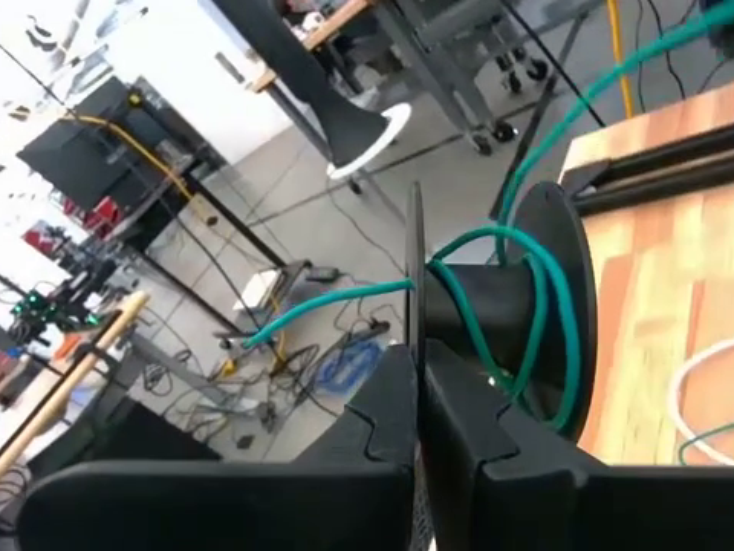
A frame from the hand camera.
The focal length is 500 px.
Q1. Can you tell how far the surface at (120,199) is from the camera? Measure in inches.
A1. Approximately 94.2 in.

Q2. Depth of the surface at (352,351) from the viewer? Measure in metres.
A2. Approximately 2.146 m.

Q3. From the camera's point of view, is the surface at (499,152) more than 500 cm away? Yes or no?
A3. No.

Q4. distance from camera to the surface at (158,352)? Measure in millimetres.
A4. Approximately 2365 mm.

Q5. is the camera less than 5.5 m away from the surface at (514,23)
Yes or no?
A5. Yes.

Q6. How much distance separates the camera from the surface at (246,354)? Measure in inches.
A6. Approximately 112.9 in.

